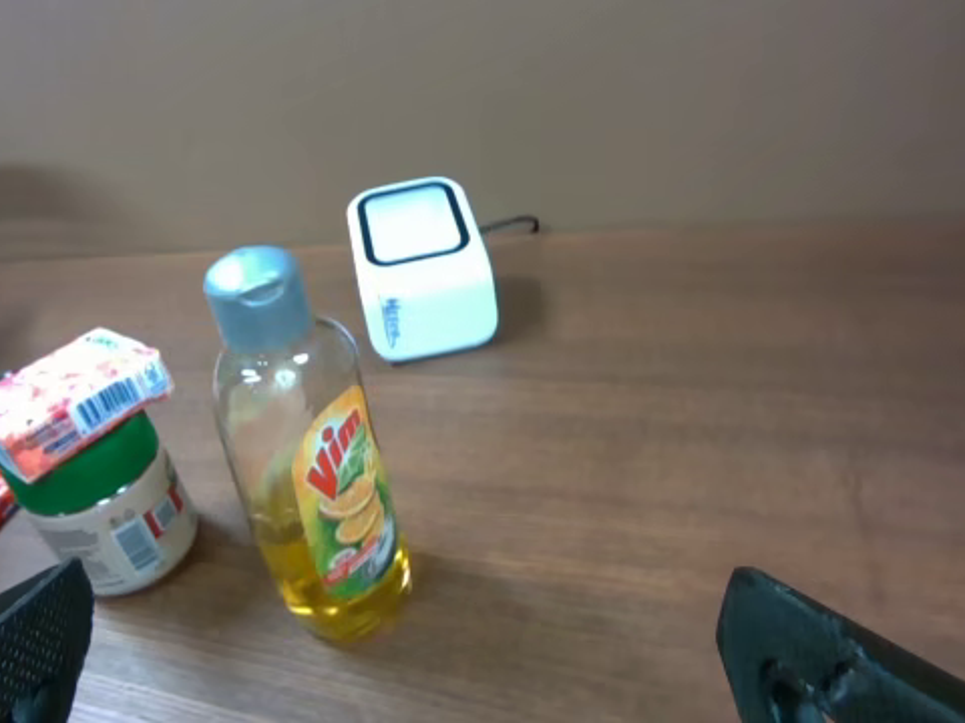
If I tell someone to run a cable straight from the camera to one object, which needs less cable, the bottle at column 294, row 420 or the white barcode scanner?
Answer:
The bottle
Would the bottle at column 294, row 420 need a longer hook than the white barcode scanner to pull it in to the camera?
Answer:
No
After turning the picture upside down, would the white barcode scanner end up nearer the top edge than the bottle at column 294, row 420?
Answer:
No
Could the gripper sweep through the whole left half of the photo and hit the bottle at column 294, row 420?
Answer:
Yes
